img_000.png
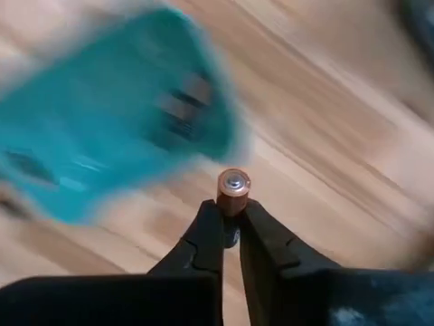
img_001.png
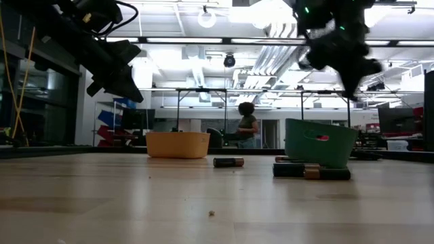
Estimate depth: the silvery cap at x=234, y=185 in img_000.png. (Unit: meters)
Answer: 0.090 m
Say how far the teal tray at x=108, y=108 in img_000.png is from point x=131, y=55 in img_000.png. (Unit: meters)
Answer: 0.046 m
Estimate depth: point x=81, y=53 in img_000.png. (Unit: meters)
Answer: 0.218 m
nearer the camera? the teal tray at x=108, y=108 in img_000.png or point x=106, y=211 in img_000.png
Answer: the teal tray at x=108, y=108 in img_000.png
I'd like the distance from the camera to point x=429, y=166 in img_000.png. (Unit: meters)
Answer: 0.226 m
